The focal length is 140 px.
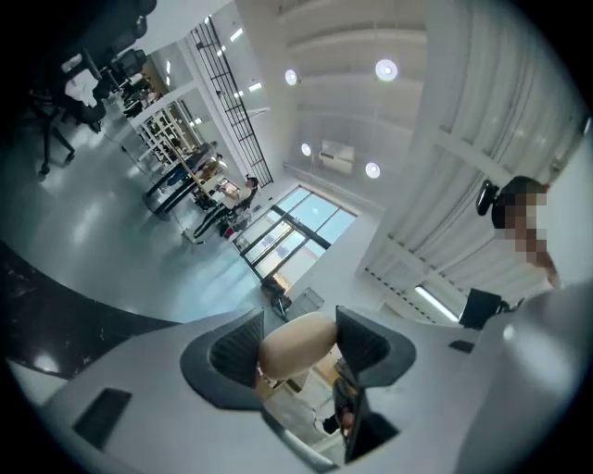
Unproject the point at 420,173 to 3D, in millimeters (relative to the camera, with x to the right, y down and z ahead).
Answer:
(1314, -705, 1149)

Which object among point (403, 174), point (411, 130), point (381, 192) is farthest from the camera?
point (381, 192)

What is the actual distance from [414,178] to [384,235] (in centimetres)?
119.6

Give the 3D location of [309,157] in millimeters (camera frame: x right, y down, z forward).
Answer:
(476, -3789, 6009)

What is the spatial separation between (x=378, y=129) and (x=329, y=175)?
9.000ft

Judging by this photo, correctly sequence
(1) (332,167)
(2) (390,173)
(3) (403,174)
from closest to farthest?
(3) (403,174) < (2) (390,173) < (1) (332,167)

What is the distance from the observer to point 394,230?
2.156 m

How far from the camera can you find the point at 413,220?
5.657ft

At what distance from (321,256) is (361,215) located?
2.268m

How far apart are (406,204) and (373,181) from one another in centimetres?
358.2

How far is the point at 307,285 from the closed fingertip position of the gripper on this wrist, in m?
4.033

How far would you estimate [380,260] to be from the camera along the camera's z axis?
9.437 feet

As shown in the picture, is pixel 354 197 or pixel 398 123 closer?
pixel 398 123

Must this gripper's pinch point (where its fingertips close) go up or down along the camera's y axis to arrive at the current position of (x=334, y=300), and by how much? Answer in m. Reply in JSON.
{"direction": "down", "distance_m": 1.642}

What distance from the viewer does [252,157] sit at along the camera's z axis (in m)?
5.379

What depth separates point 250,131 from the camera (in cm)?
465.8

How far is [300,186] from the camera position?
640.2 centimetres

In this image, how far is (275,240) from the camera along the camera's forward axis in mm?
5372

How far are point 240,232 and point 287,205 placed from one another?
239.0 centimetres

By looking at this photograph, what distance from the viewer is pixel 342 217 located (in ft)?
17.654

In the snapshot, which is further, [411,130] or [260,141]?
[260,141]

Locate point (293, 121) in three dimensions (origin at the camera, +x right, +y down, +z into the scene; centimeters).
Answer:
(-24.4, -510.2, 504.5)

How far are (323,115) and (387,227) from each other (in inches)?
192.62

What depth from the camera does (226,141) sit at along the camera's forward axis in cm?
419.7

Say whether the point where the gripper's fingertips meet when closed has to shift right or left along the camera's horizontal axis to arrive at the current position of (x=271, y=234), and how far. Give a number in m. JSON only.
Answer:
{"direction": "left", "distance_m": 1.089}

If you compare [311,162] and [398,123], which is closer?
[398,123]

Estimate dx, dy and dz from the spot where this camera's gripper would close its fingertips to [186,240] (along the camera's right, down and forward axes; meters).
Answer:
(-1.902, -0.022, 1.881)
